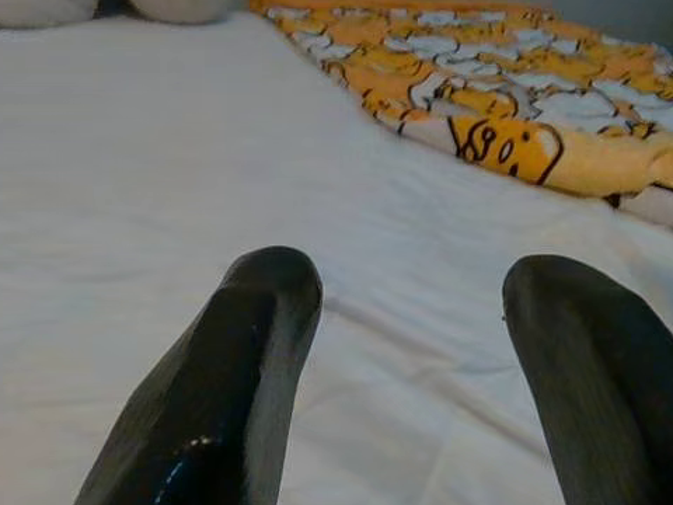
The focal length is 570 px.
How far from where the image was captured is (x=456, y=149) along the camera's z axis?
1.952ft

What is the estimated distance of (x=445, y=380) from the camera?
1.110 feet

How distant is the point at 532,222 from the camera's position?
0.498 m

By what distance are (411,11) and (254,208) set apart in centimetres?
87.2

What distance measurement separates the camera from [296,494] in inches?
10.79

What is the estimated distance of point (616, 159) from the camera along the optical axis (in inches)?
20.75

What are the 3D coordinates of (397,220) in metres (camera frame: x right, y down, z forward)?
(0.054, -0.027, 0.488)

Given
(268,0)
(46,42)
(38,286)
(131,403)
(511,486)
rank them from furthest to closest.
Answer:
(268,0) → (46,42) → (38,286) → (511,486) → (131,403)

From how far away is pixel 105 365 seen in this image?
331 millimetres

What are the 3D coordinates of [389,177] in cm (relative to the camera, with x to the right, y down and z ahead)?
(5.3, -7.4, 55.6)

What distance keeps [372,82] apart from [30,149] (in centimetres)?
42.2

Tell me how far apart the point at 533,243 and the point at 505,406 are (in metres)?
0.186

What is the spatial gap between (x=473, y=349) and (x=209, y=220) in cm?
23.5

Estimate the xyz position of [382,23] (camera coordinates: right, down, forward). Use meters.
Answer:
(0.089, -0.442, 1.069)

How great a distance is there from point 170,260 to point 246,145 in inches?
8.61

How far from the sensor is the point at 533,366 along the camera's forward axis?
95 millimetres

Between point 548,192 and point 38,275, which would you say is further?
point 548,192

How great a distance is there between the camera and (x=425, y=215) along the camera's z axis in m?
0.498

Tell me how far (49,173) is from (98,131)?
0.337ft

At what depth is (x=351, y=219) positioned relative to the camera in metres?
0.485

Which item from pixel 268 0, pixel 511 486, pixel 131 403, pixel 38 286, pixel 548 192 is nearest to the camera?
pixel 131 403

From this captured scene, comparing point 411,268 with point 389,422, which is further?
point 411,268

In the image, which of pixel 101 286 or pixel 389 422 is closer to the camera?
pixel 389 422
